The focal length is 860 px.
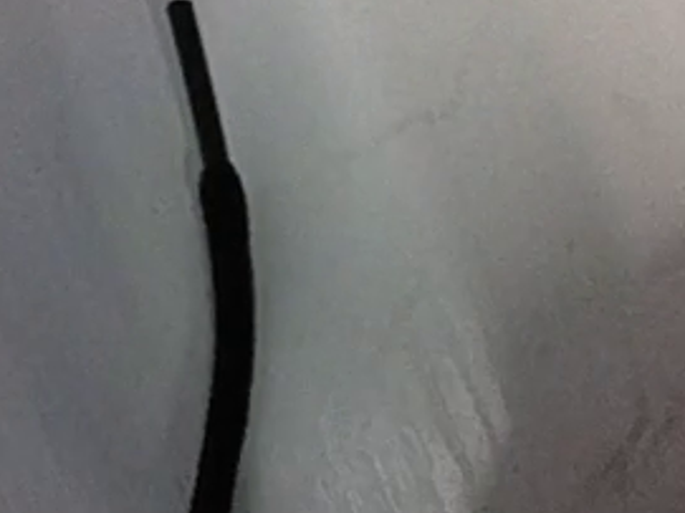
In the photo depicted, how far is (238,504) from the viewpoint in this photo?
0.301 feet

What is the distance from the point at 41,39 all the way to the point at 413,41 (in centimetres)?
4.1

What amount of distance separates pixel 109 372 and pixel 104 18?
0.039 metres

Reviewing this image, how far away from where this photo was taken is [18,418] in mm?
90

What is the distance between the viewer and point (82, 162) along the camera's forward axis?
0.090m

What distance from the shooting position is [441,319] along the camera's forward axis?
0.093 meters

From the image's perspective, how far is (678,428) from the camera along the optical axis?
0.096m

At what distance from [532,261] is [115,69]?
1.99 inches

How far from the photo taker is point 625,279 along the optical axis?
0.095m

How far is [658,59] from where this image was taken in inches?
3.76

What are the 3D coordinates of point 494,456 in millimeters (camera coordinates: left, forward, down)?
(-17, 94, 22)

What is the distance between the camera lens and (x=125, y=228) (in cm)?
9.1

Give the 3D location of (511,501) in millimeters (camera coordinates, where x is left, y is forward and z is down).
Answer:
(-20, 94, 28)

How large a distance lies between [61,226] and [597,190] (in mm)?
60

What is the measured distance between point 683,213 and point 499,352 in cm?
2.8

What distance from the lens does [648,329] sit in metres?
0.096

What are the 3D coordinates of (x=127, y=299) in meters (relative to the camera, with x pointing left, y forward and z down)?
(0.023, 0.091, 0.005)
